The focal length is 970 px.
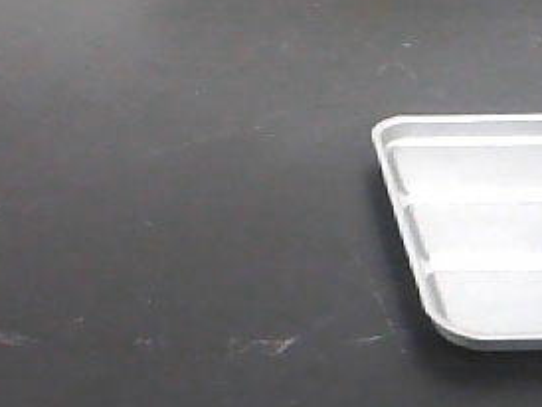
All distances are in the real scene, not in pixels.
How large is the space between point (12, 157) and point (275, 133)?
0.12 meters

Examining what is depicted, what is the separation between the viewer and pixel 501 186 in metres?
0.40

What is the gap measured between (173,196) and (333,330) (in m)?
0.10

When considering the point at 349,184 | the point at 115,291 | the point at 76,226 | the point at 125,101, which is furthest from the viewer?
the point at 125,101

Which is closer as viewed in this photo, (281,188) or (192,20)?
(281,188)

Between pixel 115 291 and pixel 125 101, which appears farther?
pixel 125 101

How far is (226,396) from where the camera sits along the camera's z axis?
0.30 metres

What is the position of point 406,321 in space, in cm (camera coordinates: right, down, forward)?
(4.6, 4.1, 33.7)

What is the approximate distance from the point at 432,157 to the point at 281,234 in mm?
84

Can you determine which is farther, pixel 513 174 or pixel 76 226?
pixel 513 174

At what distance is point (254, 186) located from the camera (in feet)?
1.32

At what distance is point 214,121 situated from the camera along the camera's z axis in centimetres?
44.9

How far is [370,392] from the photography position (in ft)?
1.01

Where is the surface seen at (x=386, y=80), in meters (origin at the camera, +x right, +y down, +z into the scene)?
(0.056, -0.060, 0.485)

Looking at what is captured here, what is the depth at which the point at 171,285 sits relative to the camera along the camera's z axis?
0.35 m

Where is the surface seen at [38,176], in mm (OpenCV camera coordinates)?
(-98, -11, 405)

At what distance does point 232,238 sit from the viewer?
0.37 metres

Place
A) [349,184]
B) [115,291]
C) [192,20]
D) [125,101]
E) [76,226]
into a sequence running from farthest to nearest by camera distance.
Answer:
[192,20] > [125,101] > [349,184] > [76,226] > [115,291]

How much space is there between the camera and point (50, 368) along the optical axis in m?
0.31

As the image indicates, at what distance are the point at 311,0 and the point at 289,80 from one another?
0.10 m

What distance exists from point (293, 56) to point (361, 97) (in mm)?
54

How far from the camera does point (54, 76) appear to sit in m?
0.48

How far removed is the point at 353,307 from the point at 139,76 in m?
0.20
